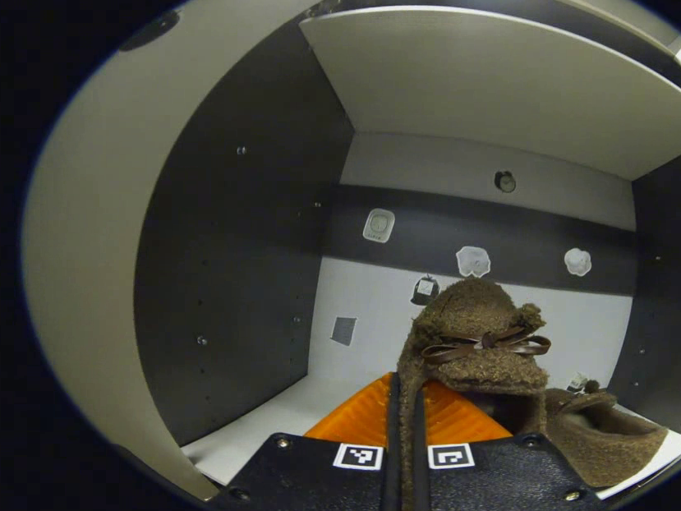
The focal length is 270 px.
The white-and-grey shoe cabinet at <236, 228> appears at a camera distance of 7.9 inches.
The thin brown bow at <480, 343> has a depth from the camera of 4.6 inches.
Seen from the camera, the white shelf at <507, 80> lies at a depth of 7.1 inches.
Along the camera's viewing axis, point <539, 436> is 1.9 inches out.
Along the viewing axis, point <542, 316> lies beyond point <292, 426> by 1.8 inches.
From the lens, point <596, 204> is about 9.9 inches away.
